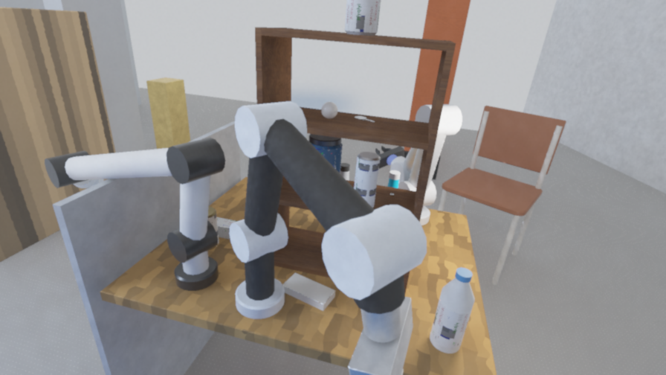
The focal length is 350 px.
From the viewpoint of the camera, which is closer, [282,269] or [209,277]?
[209,277]

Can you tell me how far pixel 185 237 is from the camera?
78.8 centimetres

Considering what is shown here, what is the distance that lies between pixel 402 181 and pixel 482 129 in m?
1.128

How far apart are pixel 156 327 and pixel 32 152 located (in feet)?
4.691

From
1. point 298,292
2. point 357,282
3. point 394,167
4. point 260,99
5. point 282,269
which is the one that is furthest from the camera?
point 394,167

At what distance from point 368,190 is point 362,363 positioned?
0.442m

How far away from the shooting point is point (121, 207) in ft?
2.883

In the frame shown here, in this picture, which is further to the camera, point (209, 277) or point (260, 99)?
point (209, 277)

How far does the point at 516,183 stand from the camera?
2.015 m

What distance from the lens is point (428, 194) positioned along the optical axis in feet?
3.821

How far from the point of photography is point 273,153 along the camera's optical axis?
1.750 feet

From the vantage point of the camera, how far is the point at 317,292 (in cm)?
83.8

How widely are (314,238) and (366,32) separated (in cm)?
59.8

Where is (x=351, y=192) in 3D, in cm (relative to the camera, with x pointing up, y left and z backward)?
(-0.6, -2.3, -44.5)

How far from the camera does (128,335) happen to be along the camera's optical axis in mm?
979

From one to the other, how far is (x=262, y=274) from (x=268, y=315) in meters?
0.103

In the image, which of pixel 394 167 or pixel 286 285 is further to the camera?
pixel 394 167

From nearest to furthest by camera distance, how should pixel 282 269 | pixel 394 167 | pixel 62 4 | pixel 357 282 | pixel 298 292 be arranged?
pixel 357 282 < pixel 298 292 < pixel 282 269 < pixel 394 167 < pixel 62 4

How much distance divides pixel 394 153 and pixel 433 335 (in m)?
0.741

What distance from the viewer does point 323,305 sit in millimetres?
803

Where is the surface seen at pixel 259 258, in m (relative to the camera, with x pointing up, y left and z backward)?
(-0.149, 0.156, -0.731)

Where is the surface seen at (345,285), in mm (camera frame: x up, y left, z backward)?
(-112, -14, -399)

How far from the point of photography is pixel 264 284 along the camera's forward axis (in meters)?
0.765
